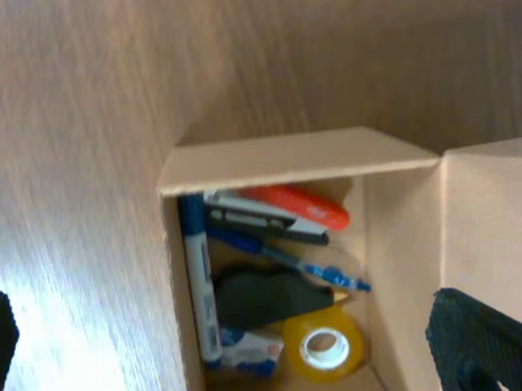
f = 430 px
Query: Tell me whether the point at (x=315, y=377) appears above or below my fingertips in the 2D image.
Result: Below
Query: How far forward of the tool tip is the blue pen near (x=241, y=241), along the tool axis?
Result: About 172 mm
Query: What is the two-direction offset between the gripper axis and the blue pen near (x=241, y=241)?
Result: Right: 9 mm, down: 107 mm
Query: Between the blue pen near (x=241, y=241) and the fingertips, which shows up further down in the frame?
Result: The fingertips
